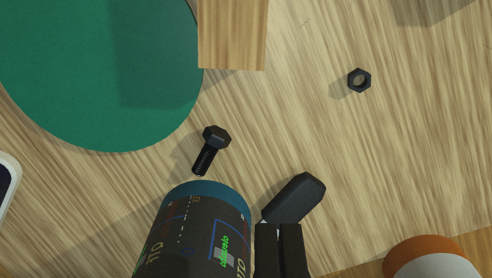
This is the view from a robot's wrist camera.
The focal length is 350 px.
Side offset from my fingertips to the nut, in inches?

It's 1.8 in right.

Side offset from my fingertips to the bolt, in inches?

It's 1.1 in left.

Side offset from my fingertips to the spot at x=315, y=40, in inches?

It's 0.9 in right.

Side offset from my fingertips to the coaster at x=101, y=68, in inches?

It's 3.0 in left.

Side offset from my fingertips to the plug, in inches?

It's 0.6 in right.

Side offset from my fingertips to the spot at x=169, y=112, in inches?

It's 1.9 in left.

